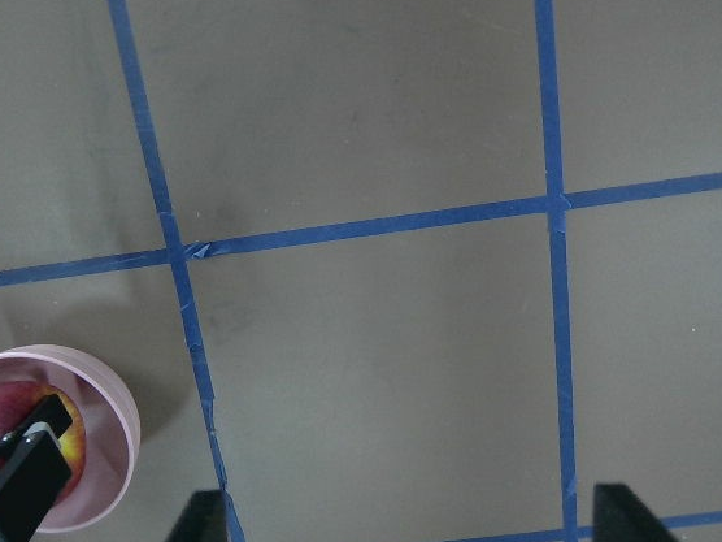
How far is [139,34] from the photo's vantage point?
13.70 inches

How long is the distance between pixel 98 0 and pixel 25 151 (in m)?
0.100

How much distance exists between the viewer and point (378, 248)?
0.377 metres

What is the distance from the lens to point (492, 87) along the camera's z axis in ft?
1.155

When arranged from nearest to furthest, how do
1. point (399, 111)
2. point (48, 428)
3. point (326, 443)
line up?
point (48, 428), point (399, 111), point (326, 443)

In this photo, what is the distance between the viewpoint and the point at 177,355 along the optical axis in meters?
0.398

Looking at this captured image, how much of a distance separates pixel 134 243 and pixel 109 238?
0.016 meters

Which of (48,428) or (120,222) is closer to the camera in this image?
(48,428)

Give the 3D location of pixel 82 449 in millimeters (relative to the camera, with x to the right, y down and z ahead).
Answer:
(-166, 106, 357)

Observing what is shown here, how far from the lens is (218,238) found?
1.238 feet

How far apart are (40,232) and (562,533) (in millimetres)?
408

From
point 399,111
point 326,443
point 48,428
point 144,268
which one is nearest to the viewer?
point 48,428

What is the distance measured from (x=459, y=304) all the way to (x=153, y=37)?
0.242 m

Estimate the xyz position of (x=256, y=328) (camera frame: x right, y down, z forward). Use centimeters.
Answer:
(-6.8, 3.7, 39.2)

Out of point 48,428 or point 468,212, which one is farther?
point 468,212

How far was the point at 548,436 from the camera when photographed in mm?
407

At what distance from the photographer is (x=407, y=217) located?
0.372 meters

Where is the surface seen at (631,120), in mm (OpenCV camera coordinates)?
(159, -88, 355)

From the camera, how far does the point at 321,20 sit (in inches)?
13.56

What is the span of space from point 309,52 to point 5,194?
0.678 ft

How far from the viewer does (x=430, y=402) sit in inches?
15.82

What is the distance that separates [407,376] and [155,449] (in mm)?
183
